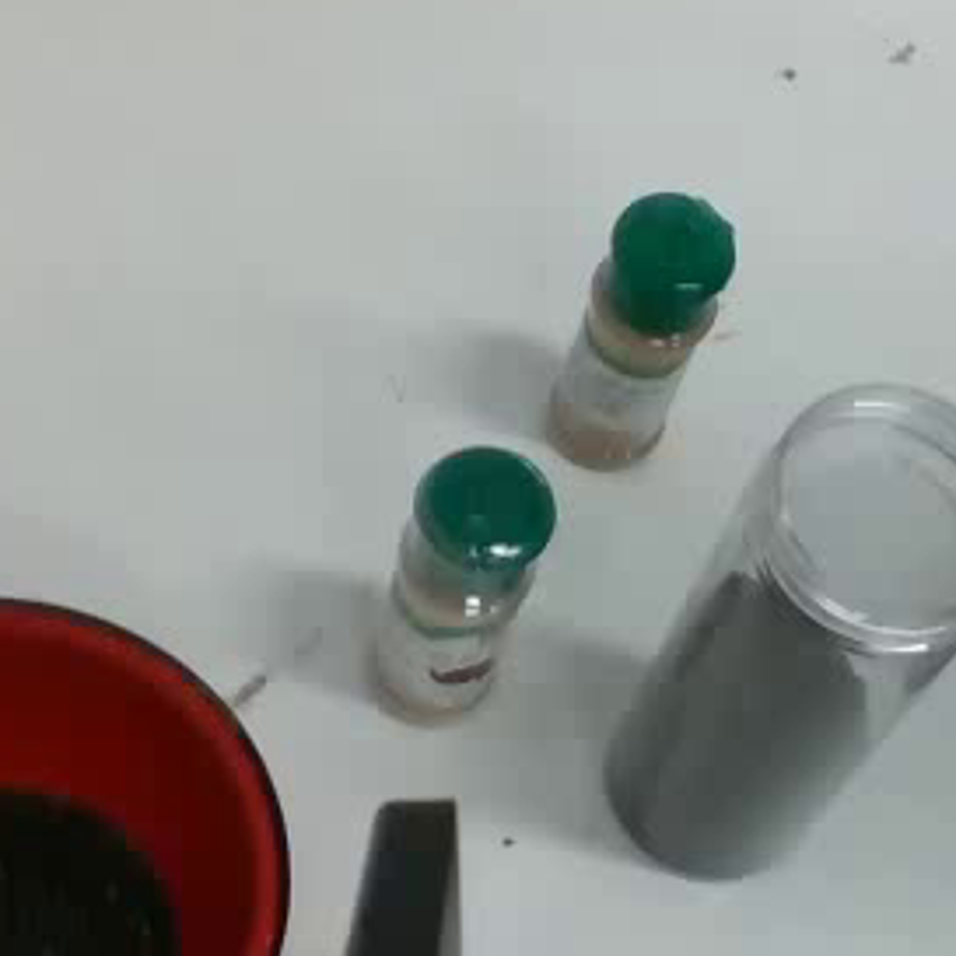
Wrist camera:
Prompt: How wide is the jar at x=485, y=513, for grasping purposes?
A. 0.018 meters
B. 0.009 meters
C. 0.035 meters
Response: C.

